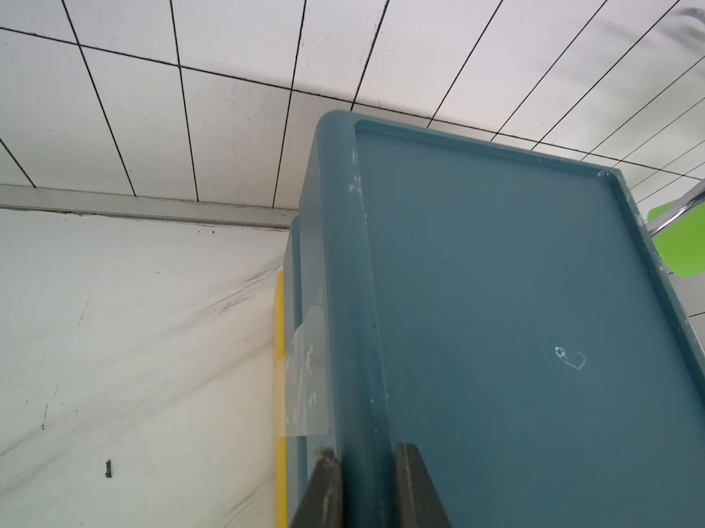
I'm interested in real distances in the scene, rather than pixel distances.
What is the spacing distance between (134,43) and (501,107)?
0.299 m

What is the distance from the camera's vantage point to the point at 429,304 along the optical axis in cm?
12.1

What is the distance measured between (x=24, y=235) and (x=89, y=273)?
0.059 meters

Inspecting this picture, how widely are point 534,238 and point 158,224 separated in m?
0.319

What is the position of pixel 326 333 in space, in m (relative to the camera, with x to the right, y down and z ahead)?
(-0.008, 0.021, 0.105)

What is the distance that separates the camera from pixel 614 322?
148 millimetres

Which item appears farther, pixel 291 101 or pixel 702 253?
pixel 702 253

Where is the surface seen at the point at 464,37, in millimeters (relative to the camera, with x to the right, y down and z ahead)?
(84, -160, 253)

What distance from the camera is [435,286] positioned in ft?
0.409

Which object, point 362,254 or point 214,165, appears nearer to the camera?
point 362,254

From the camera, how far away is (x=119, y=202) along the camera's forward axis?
0.328 metres

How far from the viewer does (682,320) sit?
0.157m

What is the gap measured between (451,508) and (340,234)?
0.083 metres

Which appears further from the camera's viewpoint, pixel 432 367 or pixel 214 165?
pixel 214 165

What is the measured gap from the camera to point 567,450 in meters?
0.113

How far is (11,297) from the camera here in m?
0.263

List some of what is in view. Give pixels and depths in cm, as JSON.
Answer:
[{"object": "teal cabinet", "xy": [513, 308], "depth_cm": 13.2}]

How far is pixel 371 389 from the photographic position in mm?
88
